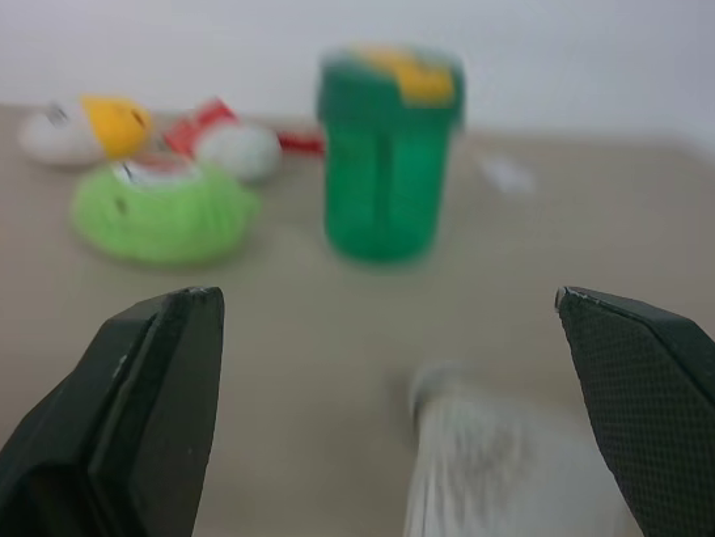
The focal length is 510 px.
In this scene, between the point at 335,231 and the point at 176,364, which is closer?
the point at 176,364

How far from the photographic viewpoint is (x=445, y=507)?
0.514 feet

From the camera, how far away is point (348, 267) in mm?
332

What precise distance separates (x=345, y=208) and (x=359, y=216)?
0.034 ft

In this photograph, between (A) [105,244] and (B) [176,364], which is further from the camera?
(A) [105,244]

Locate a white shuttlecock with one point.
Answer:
[496,478]

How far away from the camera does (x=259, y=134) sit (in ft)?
1.280

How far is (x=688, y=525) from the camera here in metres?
0.068

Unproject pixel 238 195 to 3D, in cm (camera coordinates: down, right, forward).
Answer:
(-4.5, -7.3, 31.0)

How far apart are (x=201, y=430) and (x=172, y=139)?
386mm

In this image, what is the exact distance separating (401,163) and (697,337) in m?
0.217

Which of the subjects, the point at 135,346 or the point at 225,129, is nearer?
the point at 135,346

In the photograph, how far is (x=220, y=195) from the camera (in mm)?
296

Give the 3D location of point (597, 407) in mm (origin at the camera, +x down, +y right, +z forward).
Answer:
(25, 42, 91)

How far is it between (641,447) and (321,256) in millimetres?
276

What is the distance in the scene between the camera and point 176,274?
0.990 ft

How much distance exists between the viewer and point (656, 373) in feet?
0.239

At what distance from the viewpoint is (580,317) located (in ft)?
0.321
